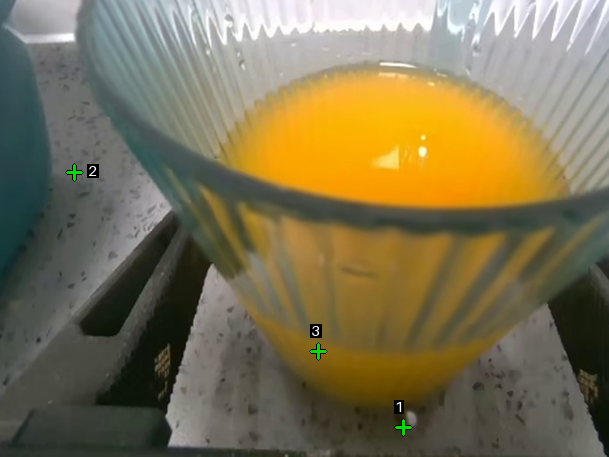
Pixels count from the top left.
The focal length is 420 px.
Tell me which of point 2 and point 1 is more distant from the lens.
Point 2.

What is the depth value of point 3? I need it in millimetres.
Approx. 76 mm.

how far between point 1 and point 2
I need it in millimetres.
Approx. 166 mm.

